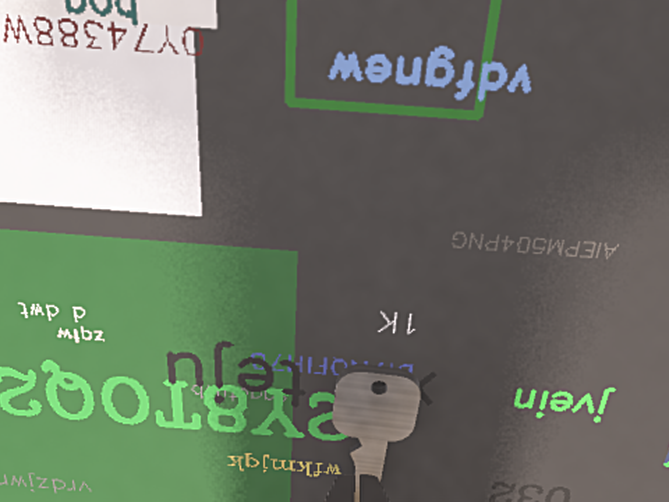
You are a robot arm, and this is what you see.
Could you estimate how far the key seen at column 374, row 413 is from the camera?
~15.2 centimetres

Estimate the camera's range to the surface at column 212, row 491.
~17.1 centimetres

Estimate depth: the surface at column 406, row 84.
~11.9 centimetres

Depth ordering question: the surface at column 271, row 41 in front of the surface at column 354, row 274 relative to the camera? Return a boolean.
true

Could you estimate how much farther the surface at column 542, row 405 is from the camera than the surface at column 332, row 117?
~2.8 centimetres

